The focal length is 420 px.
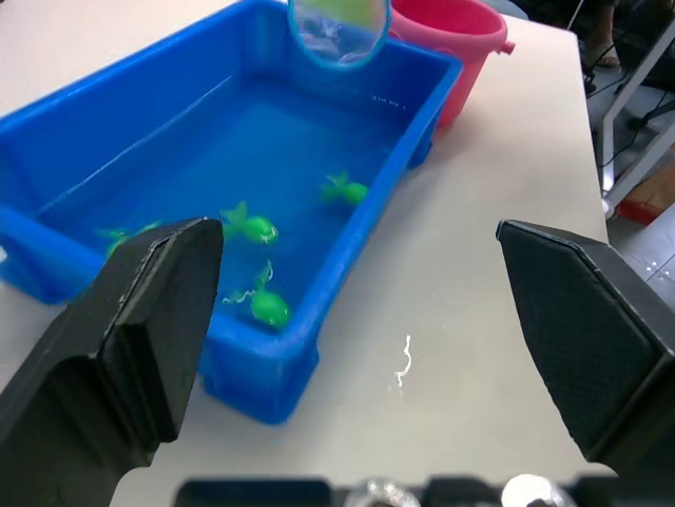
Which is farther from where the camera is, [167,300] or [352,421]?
[352,421]

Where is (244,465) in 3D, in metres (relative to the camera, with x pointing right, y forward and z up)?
(-0.040, 0.180, -0.093)

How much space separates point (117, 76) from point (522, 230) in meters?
0.255

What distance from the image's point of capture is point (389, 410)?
20.8 centimetres

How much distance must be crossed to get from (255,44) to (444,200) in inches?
8.29

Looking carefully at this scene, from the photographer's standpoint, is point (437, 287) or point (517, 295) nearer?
point (517, 295)

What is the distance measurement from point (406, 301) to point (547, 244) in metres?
0.181

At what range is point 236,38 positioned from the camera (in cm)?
34.0

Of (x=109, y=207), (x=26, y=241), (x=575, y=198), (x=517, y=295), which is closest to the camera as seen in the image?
(x=517, y=295)

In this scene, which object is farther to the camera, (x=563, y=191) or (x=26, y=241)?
(x=563, y=191)

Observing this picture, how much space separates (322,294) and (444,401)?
0.319ft

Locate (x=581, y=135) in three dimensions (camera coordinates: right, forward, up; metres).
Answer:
(0.267, 0.443, 0.127)

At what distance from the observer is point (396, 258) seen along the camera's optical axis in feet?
0.918

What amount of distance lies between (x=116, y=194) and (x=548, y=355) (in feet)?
0.840

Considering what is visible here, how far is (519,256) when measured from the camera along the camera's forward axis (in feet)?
0.298

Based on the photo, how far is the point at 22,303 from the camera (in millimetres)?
212

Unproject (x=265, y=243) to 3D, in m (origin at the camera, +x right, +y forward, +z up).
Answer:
(-0.043, 0.250, 0.006)

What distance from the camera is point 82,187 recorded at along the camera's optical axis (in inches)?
9.94

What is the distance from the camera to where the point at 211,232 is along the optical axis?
0.090 m

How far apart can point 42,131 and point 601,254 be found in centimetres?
25.7

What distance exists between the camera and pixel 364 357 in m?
0.226

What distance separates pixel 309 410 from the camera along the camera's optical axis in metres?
0.202

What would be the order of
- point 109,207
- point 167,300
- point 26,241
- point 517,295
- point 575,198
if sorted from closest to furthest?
point 167,300 → point 517,295 → point 26,241 → point 109,207 → point 575,198
